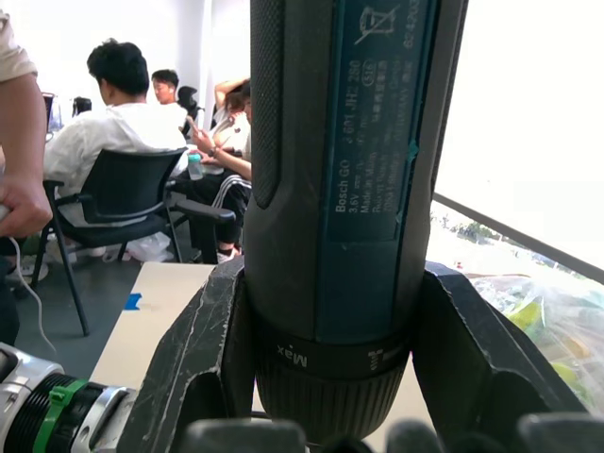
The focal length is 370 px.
Need to know the nearer one: pixel 526,313 or pixel 118,410. Pixel 118,410
Who's farther from the camera here, pixel 41,377 or pixel 394,226? Pixel 41,377
the camera and pixel 442,16 more than 3.2 in apart? (Y/N) N
Need depth of pixel 273,304 from the camera. 2.8 in
So how far is pixel 442,16 from pixel 526,313? 22.6 in
